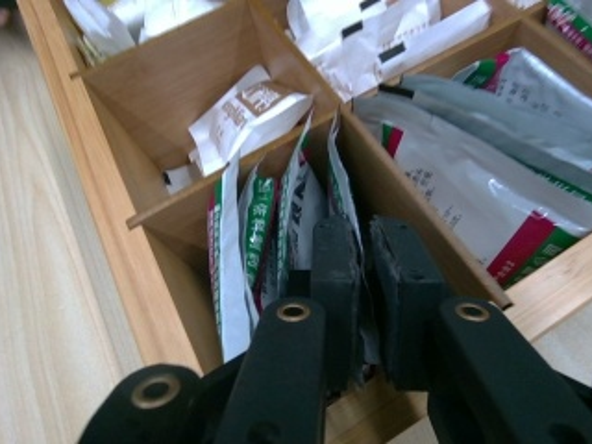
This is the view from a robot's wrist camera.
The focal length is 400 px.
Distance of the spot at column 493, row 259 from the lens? 11.6 cm
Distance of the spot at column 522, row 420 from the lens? 4.5 cm
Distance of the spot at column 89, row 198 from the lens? 12.2 cm
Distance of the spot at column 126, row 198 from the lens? 12.0 cm
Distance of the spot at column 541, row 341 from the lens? 15.1 cm
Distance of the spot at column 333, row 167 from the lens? 11.8 cm
